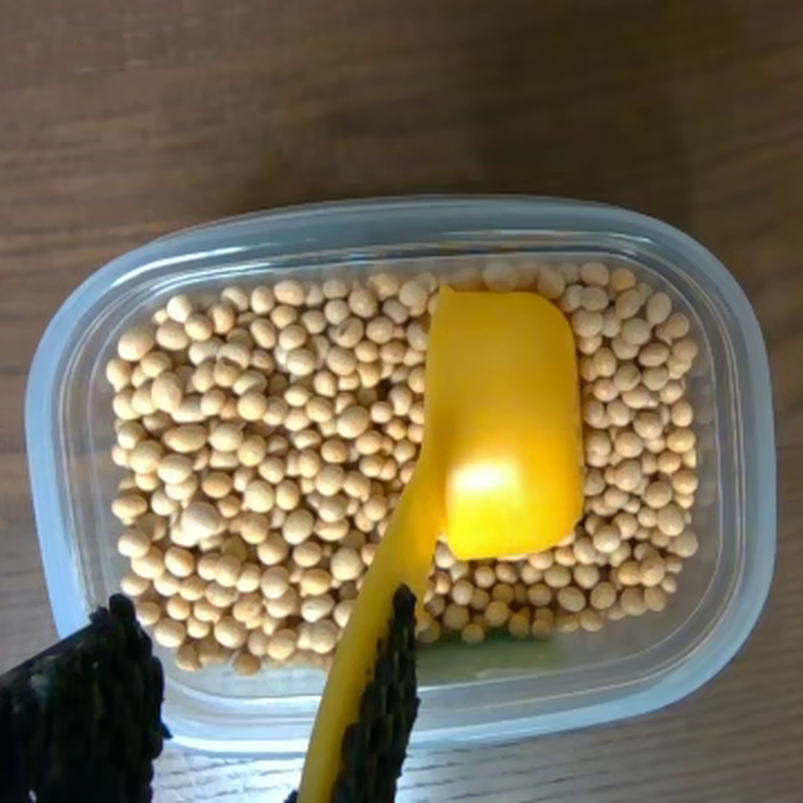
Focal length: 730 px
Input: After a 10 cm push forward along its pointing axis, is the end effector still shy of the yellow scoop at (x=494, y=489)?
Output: no
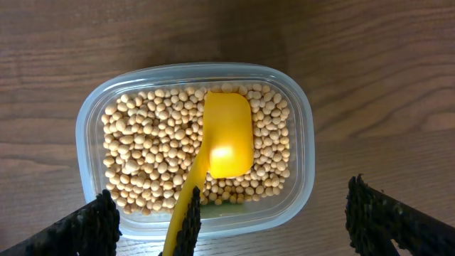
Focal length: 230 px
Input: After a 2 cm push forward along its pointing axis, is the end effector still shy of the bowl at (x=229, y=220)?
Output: yes
